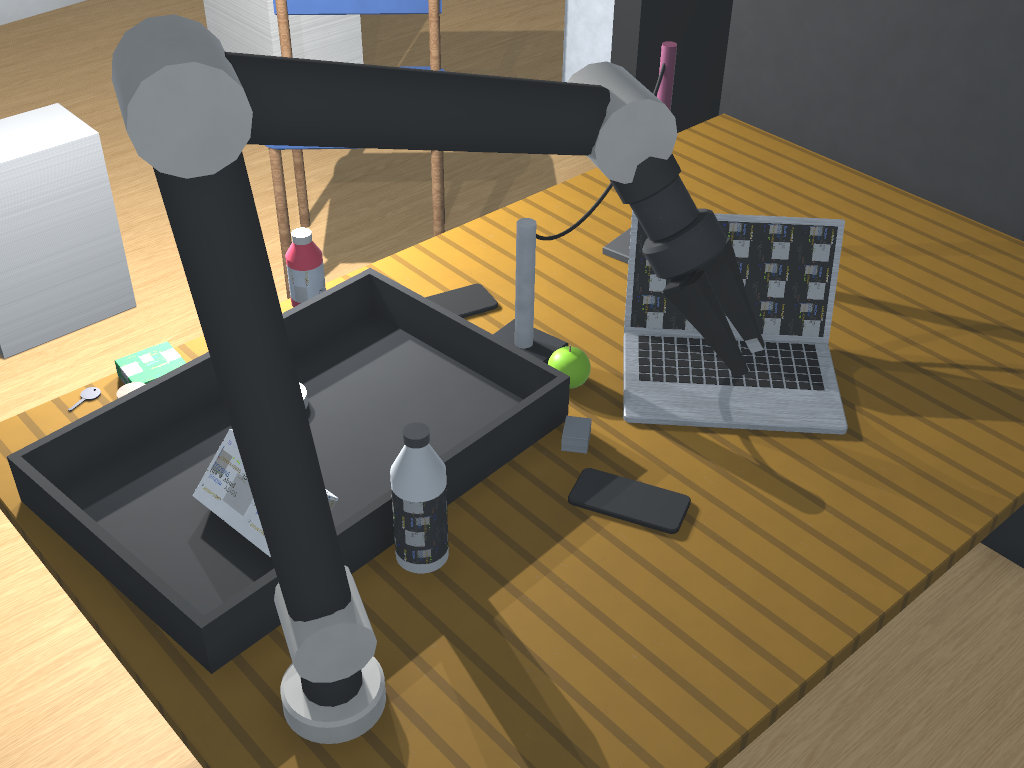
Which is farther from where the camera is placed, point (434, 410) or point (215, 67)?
point (434, 410)

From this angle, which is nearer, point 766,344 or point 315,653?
point 315,653

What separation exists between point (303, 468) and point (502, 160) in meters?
2.763

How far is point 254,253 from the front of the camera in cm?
88.6

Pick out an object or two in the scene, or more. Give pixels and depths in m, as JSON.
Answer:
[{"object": "key", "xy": [87, 396], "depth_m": 1.666}, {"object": "bottle", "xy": [304, 267], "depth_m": 1.797}]

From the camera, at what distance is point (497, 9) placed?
4697 mm

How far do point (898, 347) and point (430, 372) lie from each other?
27.81 inches

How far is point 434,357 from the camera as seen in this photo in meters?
1.749

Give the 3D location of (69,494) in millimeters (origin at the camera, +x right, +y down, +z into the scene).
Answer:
(-563, 141, 1508)

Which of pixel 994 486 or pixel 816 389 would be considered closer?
pixel 994 486

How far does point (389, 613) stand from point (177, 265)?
204.2 centimetres

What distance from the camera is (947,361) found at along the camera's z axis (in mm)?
1761

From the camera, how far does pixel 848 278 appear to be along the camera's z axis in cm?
194.0

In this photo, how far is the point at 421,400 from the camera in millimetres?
1668

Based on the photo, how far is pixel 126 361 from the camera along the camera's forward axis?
66.49 inches

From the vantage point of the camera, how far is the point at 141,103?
2.522 ft

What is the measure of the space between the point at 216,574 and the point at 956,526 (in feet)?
2.993

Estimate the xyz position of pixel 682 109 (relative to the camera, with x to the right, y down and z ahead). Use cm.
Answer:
(45.8, -73.7, 317.7)
